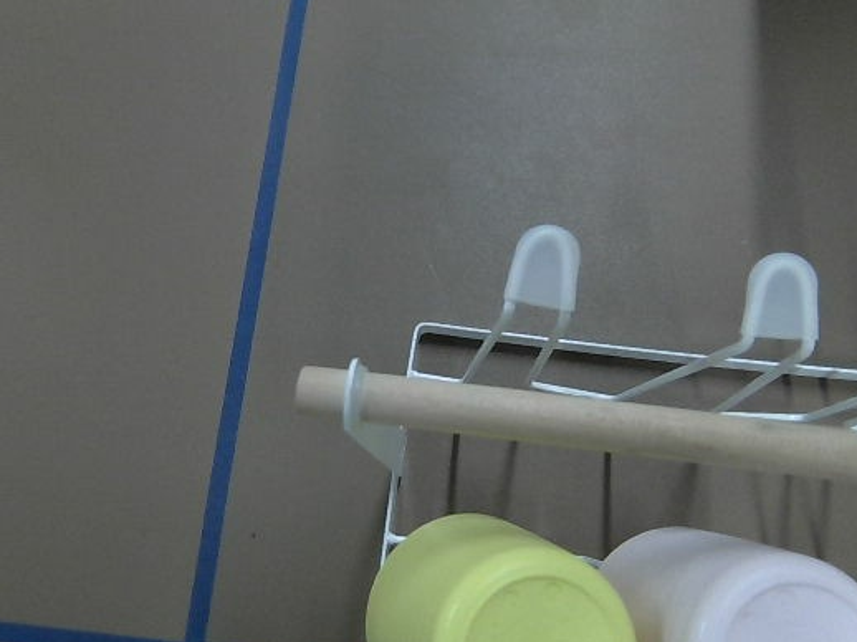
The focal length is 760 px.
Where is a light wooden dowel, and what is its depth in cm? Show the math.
Location: (498, 412)
Edges: (655, 458), (661, 407)
Size in pixels = sqrt((661 - 655)^2 + (458 - 407)^2) = 51 px
True size: about 1.3 cm
Depth = focal length * true size / size in pixels = 760 * 1.3 / 51 = 19.4 cm
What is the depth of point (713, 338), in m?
0.38
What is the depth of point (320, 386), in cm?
20.2
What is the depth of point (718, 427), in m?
0.20
